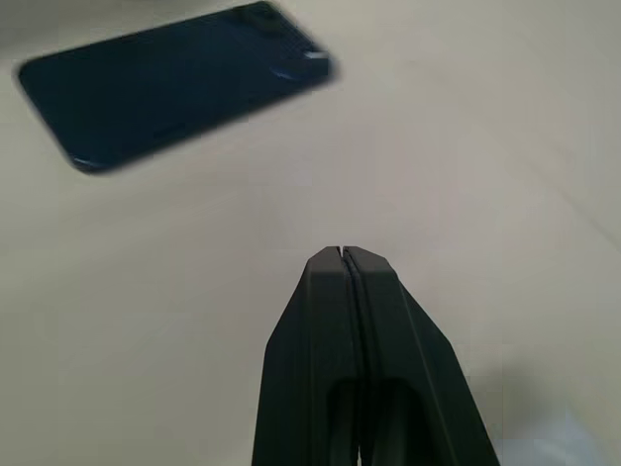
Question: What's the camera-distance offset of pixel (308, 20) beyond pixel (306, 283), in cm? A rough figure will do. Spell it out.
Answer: Seventeen centimetres.

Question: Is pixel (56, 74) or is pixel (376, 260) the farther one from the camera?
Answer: Pixel (56, 74).

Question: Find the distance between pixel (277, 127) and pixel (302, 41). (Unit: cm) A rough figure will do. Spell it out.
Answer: Seven centimetres.

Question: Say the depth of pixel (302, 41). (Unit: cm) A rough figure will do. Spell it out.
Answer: Twenty-three centimetres.

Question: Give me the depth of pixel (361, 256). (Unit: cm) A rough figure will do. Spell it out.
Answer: Nine centimetres.

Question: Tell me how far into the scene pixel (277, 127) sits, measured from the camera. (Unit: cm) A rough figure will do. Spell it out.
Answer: Twenty centimetres.

